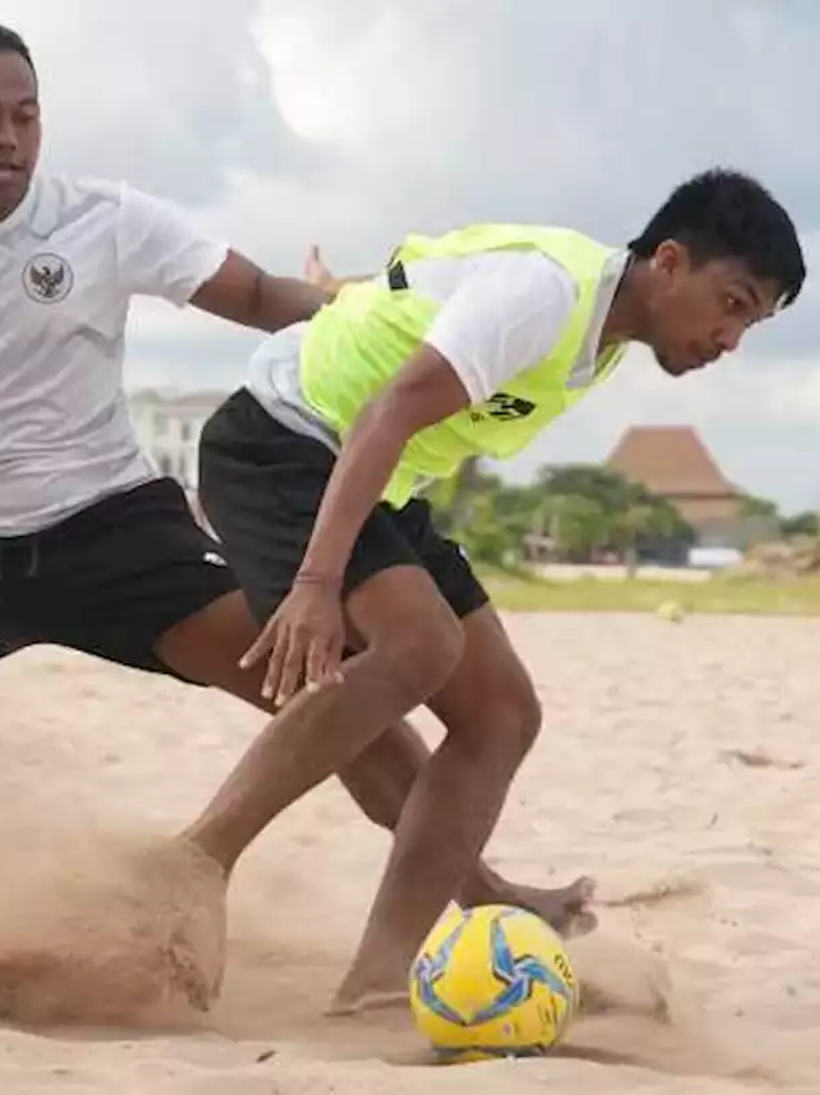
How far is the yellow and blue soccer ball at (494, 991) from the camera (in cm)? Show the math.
Edge pixels: (409, 982), (578, 982)
Actual size ≈ 25.9 cm
Size in pixels = 578 − 409 = 169 px
Focal length ≈ 2110 px
Distance from the camera = focal length × actual size ÷ size in pixels = 2110 × 25.9 ÷ 169 = 323.4 cm
